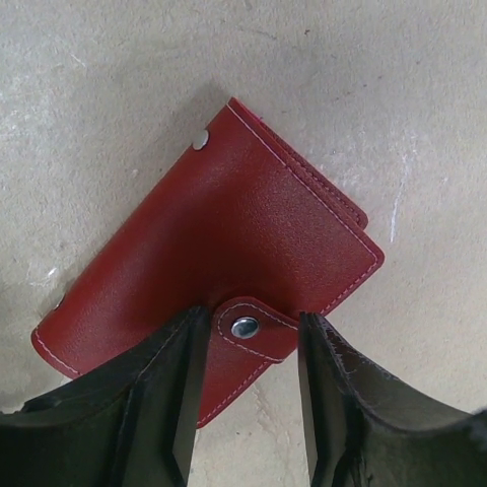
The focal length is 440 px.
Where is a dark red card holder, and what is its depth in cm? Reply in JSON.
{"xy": [241, 240], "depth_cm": 14.0}
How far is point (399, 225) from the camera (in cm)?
18.0
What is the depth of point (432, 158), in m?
0.170
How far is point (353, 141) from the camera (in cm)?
15.8
